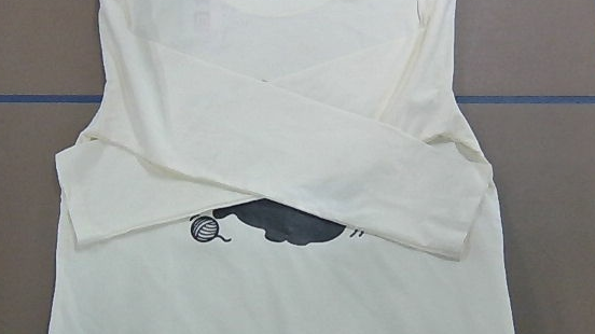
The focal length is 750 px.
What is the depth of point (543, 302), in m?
0.817
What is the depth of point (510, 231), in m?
0.844
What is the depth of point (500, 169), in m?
0.867
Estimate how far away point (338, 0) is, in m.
0.943
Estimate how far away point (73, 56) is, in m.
0.925
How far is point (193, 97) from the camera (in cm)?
89.4
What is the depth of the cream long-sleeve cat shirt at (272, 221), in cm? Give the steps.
Edge pixels: (62, 227), (481, 215)
Real size ≈ 46.4 cm
Size in pixels = √((481 - 62)² + (227 - 215)²) = 419 px
Depth = focal length · real size / size in pixels = 750 · 46.4 / 419 = 83.1 cm
